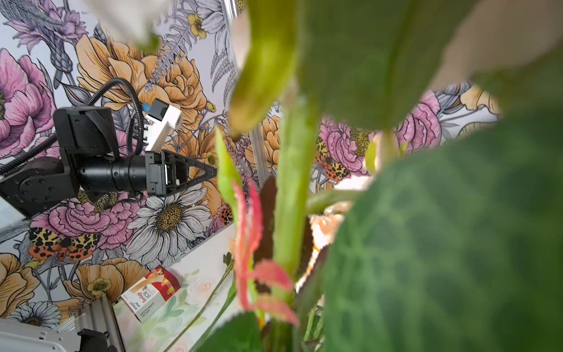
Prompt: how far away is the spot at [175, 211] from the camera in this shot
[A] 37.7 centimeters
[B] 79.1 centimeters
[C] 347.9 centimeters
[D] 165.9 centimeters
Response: B

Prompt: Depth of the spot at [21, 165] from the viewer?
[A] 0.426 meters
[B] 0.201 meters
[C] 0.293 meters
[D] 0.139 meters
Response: C

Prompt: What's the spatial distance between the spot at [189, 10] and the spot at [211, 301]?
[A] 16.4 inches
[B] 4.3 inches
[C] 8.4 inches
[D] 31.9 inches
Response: D

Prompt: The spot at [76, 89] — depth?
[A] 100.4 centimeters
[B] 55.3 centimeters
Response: B

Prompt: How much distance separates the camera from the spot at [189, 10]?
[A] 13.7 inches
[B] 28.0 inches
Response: B

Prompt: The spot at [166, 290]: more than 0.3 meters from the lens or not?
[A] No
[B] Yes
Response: B

